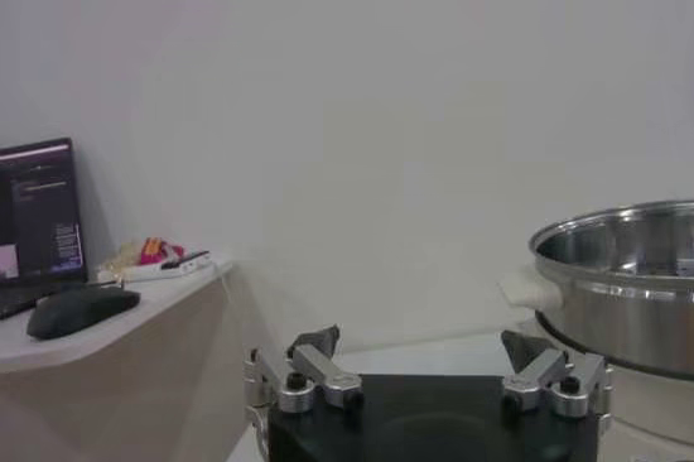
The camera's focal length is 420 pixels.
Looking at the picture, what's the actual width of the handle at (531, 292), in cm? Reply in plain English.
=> The handle at (531, 292) has a width of 4.4 centimeters.
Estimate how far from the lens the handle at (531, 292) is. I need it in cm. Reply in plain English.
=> From where the picture was taken, the handle at (531, 292) is about 36.7 centimeters away.
